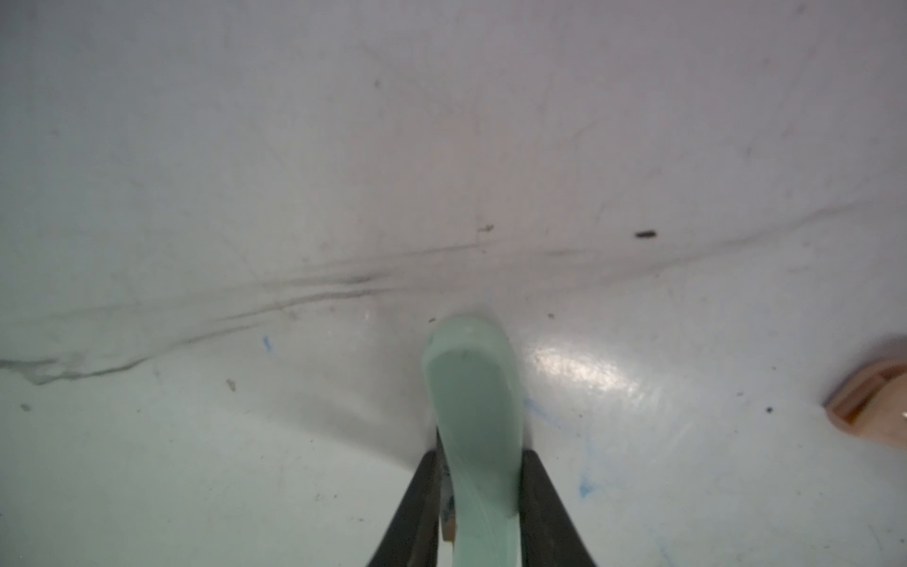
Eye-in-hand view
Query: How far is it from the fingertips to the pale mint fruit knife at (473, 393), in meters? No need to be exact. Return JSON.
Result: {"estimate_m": 0.03}
